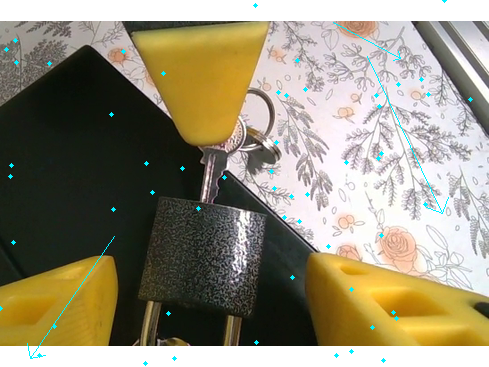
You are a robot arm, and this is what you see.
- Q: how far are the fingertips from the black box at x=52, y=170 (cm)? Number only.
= 6.9
